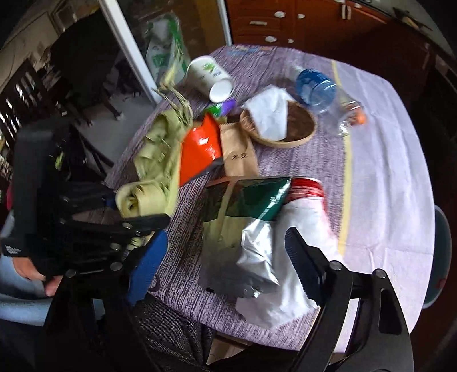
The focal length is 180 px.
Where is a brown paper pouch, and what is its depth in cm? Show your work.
Pixel: (238, 154)
Edges: (222, 153), (254, 149)
Apparent size = √((254 − 222)² + (153 − 149)²) = 32 px
Real size ≈ 4.0 cm
Distance = focal length × real size ÷ apparent size = 180 × 4.0 ÷ 32 = 22.5 cm
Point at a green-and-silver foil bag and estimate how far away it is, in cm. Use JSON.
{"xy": [251, 223], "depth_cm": 13.7}
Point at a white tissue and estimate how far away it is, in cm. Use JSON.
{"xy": [270, 114], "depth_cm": 22.9}
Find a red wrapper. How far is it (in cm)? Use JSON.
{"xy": [199, 149], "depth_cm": 21.2}
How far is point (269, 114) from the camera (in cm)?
22.9
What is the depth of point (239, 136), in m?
0.223
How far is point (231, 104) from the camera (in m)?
0.250
